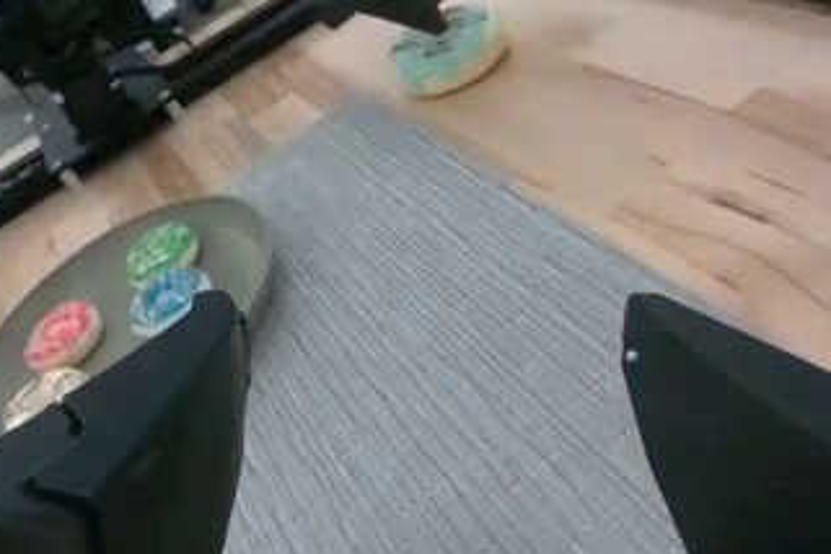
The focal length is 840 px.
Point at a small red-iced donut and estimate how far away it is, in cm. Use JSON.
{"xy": [63, 340], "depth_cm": 48.5}
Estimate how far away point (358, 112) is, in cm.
59.8
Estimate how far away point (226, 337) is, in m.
0.09
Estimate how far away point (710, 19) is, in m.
0.49
